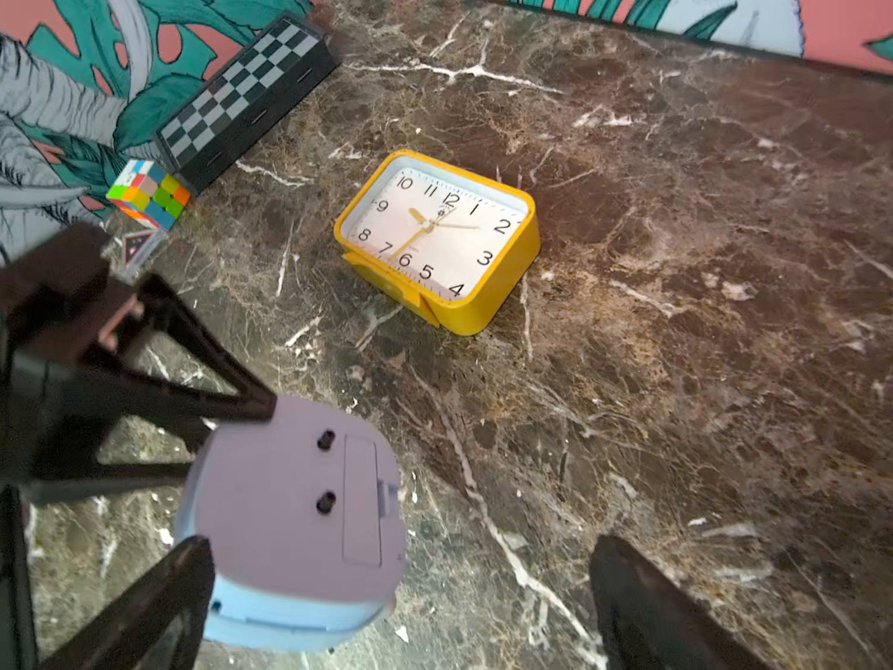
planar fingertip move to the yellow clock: 0.031 m right and 0.008 m up
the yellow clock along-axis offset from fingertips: 0.239 m
